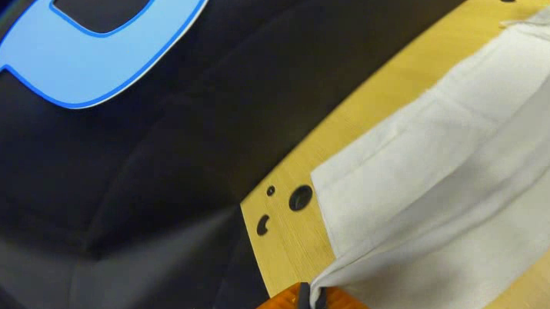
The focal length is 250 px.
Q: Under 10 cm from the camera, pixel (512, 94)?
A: No
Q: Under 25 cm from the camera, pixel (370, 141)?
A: No
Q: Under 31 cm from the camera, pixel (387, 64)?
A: No
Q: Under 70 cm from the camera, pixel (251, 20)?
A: Yes
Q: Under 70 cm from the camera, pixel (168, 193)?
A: Yes
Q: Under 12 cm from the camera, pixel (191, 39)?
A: No
